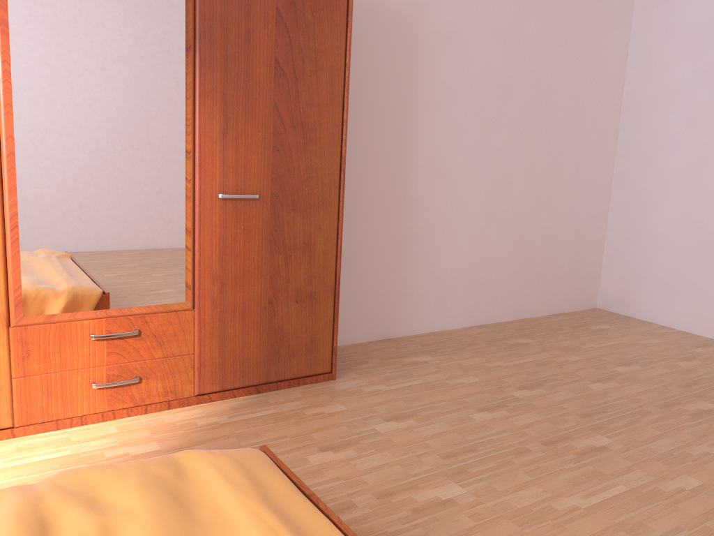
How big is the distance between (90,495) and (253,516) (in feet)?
1.21

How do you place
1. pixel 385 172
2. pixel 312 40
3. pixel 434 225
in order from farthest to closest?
pixel 434 225 → pixel 385 172 → pixel 312 40

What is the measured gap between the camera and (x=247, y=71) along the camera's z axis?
254 cm

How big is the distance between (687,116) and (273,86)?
3.09m

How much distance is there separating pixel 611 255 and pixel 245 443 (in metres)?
3.49

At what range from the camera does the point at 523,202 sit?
4.24 meters

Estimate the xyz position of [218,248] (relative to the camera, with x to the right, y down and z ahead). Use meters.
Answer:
(-0.58, -0.08, 2.61)

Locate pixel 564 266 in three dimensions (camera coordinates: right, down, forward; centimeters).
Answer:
(154, -1, 460)

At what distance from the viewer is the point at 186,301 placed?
8.45 feet

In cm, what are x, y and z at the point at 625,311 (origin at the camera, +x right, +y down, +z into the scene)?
(205, 33, 470)

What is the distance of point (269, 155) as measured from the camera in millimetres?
2661

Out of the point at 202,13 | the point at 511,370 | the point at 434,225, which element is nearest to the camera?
the point at 202,13

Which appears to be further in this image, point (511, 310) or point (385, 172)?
point (511, 310)

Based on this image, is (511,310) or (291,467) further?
(511,310)

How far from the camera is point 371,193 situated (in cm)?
354

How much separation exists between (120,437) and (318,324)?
1.01 m

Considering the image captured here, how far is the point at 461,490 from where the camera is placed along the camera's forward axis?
2103 millimetres

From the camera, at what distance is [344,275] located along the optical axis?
3.54 metres

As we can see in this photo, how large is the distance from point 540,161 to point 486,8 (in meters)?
1.09

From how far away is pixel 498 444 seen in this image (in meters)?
2.45

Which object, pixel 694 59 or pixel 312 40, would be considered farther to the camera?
pixel 694 59

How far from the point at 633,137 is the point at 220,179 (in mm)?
3346

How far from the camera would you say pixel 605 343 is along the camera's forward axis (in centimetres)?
395
